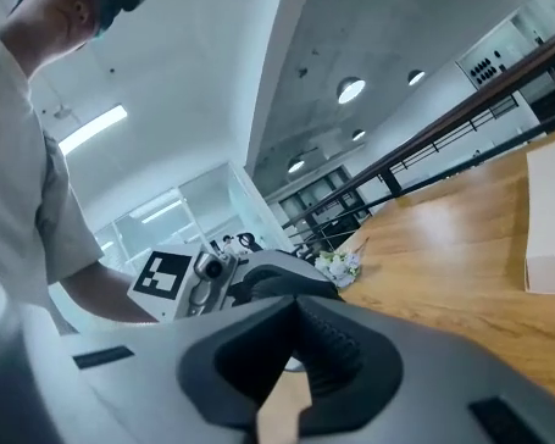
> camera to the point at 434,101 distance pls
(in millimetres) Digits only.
3117
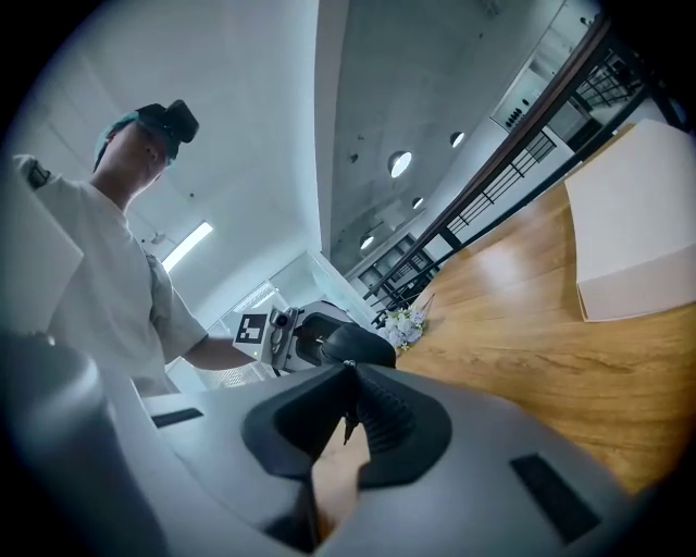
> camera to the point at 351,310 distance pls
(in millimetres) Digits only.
2939
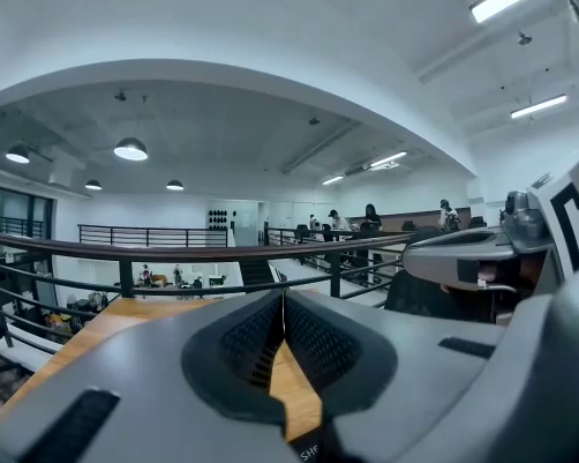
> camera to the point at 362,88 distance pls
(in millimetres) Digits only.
1336
